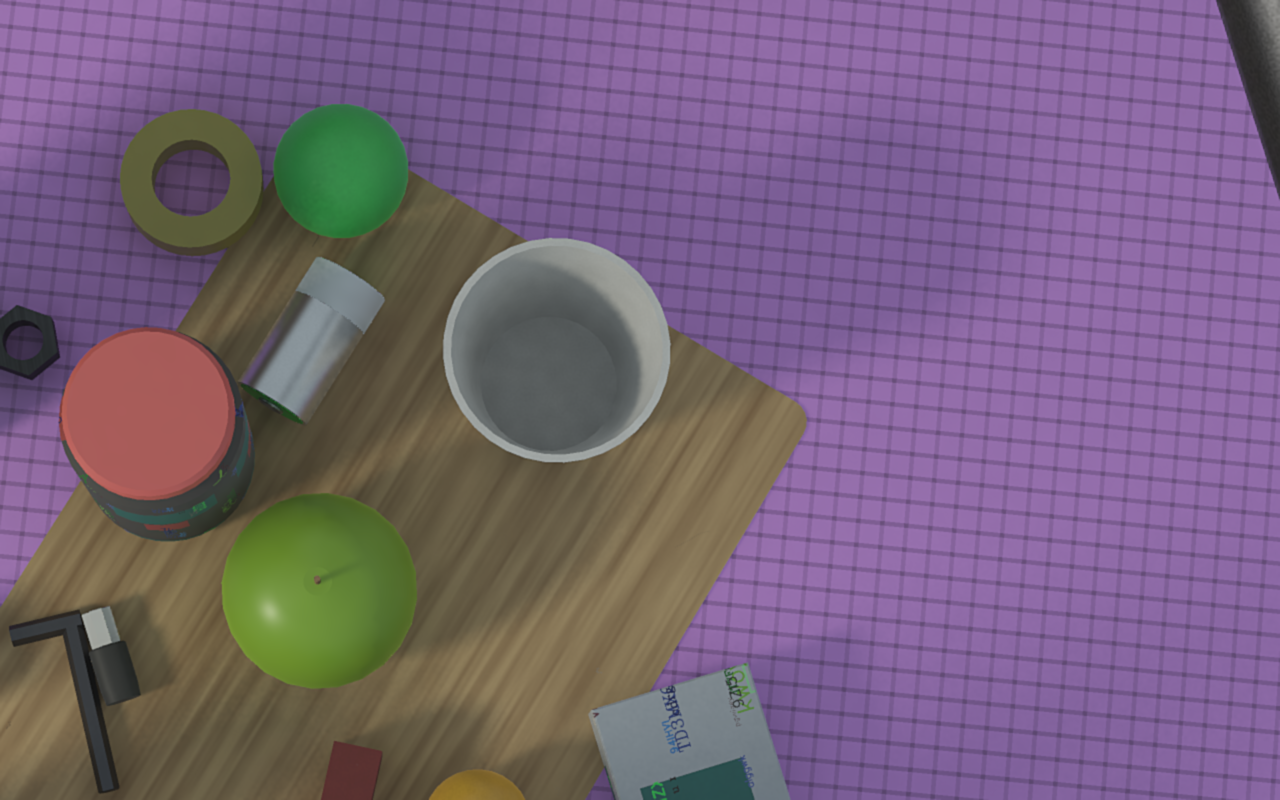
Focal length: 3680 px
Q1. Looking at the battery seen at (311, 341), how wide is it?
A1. 0.1 feet

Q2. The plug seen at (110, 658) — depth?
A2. 4.8 feet

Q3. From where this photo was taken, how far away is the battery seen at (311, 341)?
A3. 4.9 feet

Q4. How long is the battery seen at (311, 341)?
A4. 0.2 feet

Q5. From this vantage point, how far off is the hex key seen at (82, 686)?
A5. 4.8 feet

